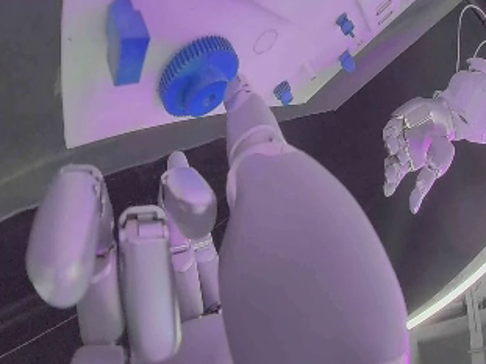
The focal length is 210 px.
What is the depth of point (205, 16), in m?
0.108
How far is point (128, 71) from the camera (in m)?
0.076
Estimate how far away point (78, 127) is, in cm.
11.8
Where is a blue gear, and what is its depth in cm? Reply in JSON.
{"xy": [196, 78], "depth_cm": 13.2}
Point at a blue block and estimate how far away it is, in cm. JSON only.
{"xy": [128, 38], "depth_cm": 6.5}
